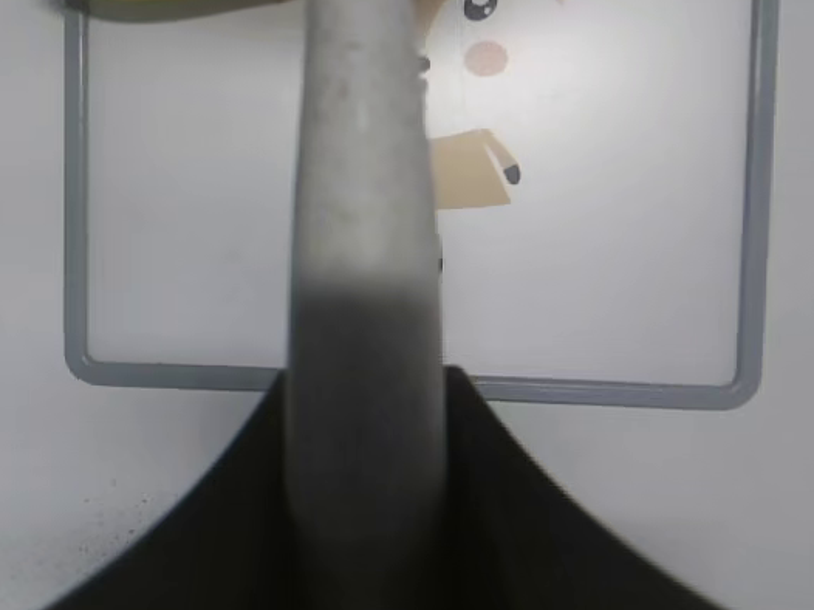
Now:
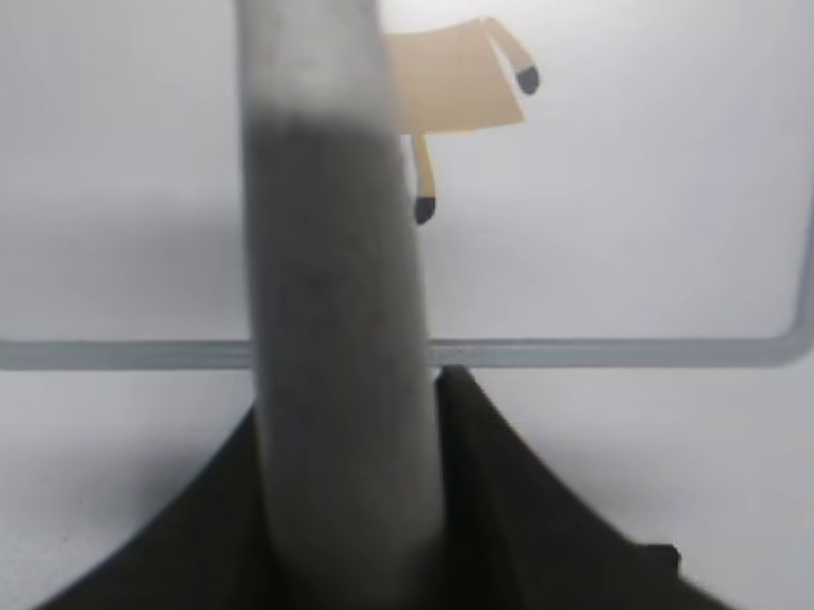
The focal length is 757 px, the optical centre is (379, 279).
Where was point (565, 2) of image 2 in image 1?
[540, 119]
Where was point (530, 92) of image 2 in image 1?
[514, 182]
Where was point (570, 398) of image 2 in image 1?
[550, 432]
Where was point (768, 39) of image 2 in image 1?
[692, 150]
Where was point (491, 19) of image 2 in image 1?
[485, 130]
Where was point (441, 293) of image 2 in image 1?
[445, 336]
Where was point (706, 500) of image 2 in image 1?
[667, 529]
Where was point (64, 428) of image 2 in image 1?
[138, 438]
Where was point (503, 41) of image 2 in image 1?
[494, 146]
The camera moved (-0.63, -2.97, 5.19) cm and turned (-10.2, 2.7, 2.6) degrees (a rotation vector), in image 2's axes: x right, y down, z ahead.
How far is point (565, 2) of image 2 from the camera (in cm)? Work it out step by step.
Same point in image 1: (540, 119)
Lens distortion: small
Without the rotation = (540, 119) rotated by (10.2, -2.7, -2.6) degrees = (500, -34)
Shift in x = 500 - 565 = -65 px
Pixels from centre = 500 - 379 = 121 px
Depth = (focal length × move right - pixels from centre × move ahead) / shift = (757 × (-0.63) - 121 × 5.19) / (-65) = (-476.91 - 627.99) / (-65) = -1104.9 / (-65) = 17.0 cm
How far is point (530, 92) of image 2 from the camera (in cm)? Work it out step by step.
Same point in image 1: (514, 182)
Lens distortion: small
Without the rotation = (514, 182) rotated by (10.2, -2.7, -2.6) degrees = (474, 36)
Shift in x = 474 - 530 = -56 px
Pixels from centre = 474 - 379 = 95 px
Depth = (focal length × move right - pixels from centre × move ahead) / shift = (757 × (-0.63) - 95 × 5.19) / (-56) = (-476.91 - 493.05) / (-56) = -969.96 / (-56) = 17.3 cm
